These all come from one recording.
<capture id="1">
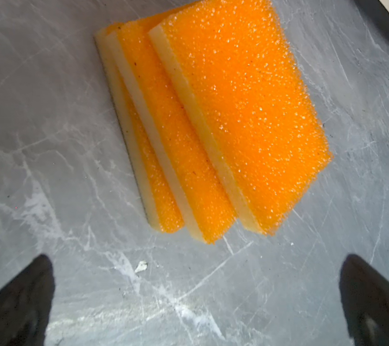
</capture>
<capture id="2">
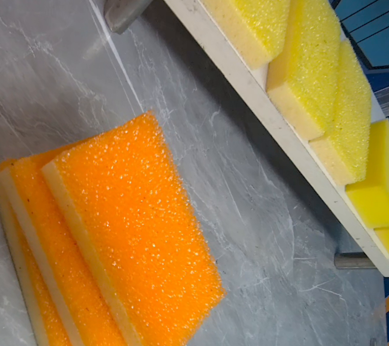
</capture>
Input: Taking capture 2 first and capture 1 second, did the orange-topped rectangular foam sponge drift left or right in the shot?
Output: right
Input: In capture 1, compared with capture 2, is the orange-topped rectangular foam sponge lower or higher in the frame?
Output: higher
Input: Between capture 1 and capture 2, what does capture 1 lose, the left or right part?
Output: right
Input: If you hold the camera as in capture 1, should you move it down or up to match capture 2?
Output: up
